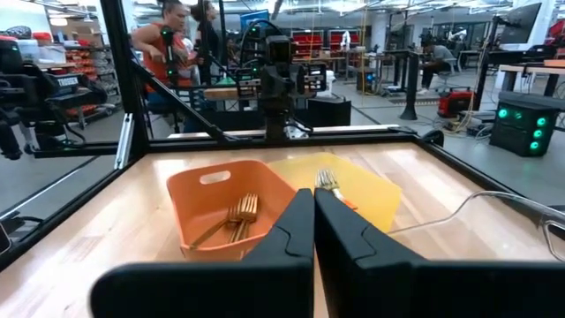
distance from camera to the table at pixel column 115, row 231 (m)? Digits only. 0.41
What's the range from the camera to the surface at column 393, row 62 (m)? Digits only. 4.24
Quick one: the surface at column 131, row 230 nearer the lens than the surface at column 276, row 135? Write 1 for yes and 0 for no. 1
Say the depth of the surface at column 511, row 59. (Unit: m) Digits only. 2.94
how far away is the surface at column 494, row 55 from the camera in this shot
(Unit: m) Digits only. 3.07
